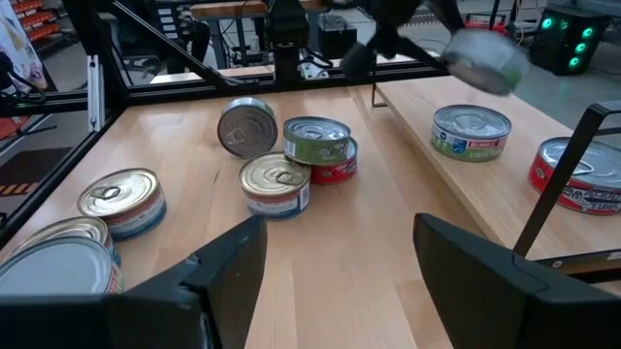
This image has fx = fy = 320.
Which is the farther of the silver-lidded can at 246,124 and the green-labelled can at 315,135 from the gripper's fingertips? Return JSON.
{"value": "silver-lidded can"}
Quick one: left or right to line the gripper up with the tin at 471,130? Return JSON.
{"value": "right"}
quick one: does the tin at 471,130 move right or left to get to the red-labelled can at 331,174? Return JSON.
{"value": "left"}
